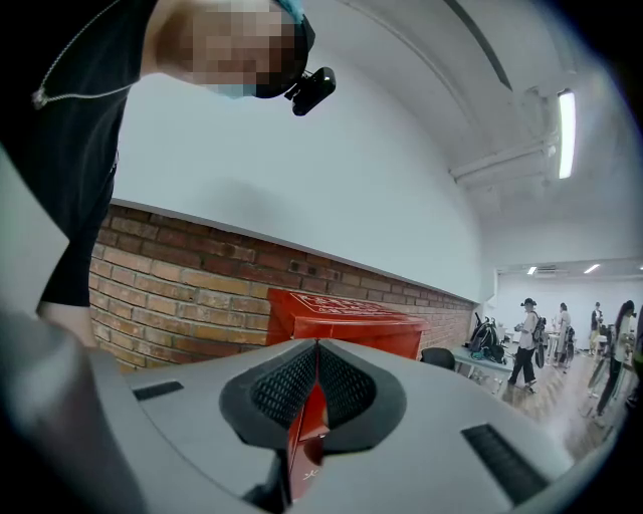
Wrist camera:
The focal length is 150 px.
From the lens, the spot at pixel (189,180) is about 29.7 centimetres away.
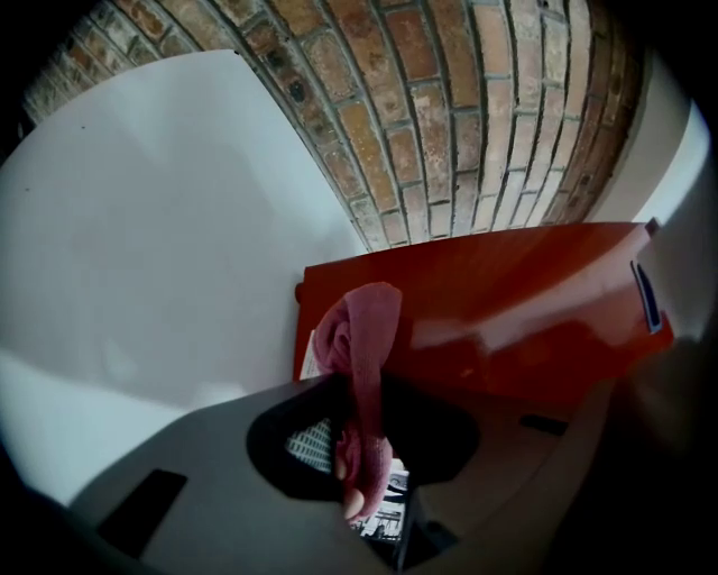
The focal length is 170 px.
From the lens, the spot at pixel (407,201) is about 33.4 centimetres away.
